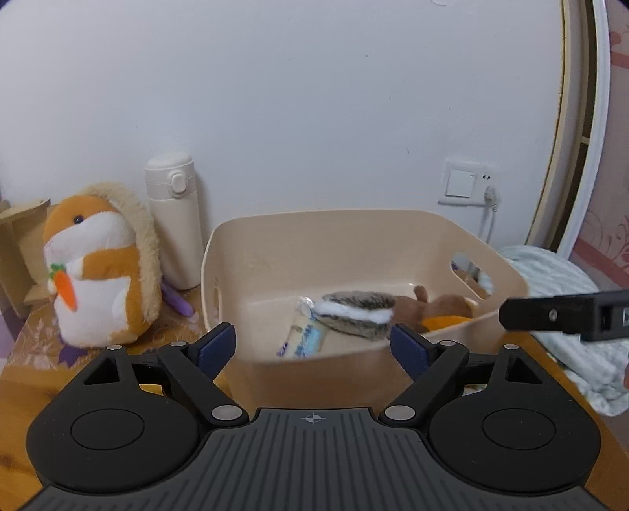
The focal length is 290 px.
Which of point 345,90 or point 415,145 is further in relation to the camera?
point 415,145

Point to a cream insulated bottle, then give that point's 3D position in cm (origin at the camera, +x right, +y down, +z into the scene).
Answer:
(175,220), at (-16.8, -4.4, 32.8)

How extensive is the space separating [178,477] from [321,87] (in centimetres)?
42.3

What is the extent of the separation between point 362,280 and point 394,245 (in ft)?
0.214

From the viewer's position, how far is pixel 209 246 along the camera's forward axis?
254mm

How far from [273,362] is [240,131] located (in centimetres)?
31.6

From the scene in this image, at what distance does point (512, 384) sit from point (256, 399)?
15.5 cm

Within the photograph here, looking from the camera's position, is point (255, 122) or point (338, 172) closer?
point (255, 122)

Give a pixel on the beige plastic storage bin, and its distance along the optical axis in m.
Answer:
(299,252), 0.356 m

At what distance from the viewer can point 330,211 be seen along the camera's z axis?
343mm

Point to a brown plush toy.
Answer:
(440,307)

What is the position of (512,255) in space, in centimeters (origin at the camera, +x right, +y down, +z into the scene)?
(40.5, -0.4, 49.7)

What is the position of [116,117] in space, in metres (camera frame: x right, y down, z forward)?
(-0.262, -0.185, 0.292)

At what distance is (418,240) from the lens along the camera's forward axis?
1.271ft

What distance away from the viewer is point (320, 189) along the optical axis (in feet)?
1.433

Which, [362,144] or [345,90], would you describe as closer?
[345,90]

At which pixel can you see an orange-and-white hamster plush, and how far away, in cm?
[98, 267], 22.3 cm

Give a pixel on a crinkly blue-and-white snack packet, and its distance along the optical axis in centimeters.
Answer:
(305,334), 31.5 centimeters

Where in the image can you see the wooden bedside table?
(35, 377)

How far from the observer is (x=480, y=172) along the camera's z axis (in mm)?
504

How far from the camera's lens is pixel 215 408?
0.062 metres

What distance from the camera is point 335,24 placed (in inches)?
12.19

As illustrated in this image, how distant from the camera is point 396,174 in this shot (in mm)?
461
